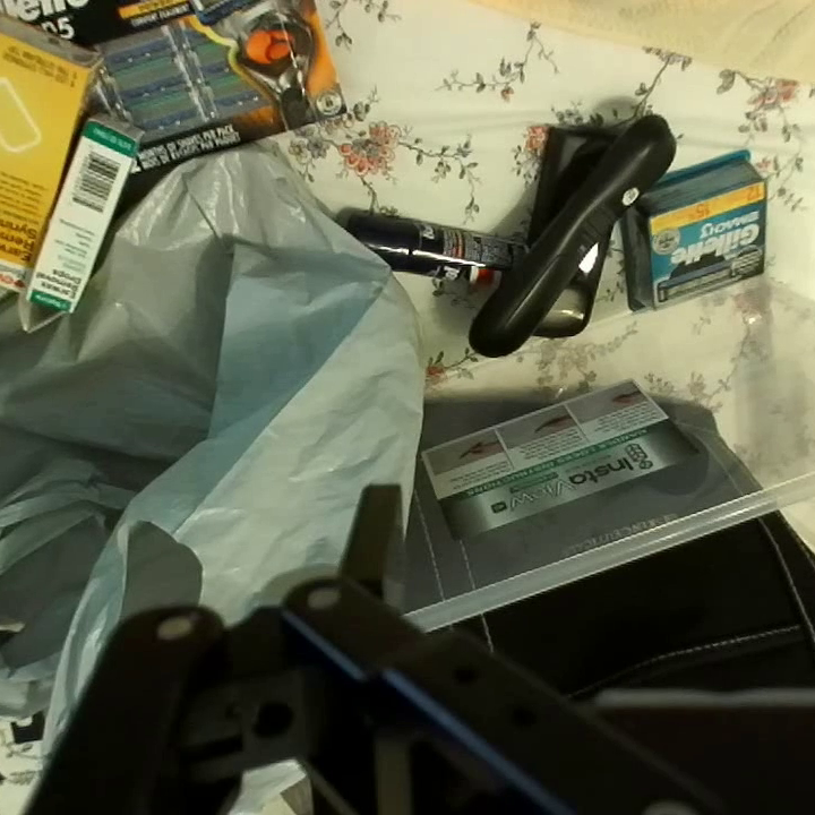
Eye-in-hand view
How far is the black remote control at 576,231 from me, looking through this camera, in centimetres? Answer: 55.0 centimetres
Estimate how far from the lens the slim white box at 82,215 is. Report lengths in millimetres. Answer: 441 millimetres
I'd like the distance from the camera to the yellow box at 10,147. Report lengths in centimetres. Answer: 42.0 centimetres
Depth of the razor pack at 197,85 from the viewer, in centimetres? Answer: 46.8 centimetres
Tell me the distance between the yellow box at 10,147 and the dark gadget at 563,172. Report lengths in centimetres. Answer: 32.7 centimetres
